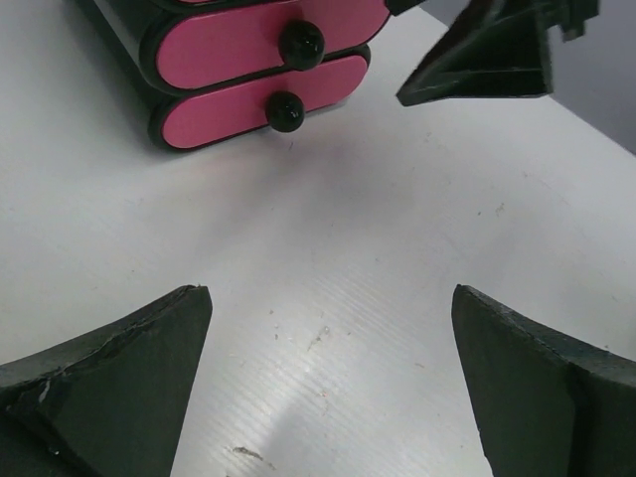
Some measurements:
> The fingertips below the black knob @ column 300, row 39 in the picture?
yes
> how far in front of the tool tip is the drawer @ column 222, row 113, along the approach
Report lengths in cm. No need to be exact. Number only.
19
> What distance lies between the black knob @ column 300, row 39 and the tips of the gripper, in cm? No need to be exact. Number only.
19
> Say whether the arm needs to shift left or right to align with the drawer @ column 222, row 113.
left
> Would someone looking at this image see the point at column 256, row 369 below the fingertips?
yes
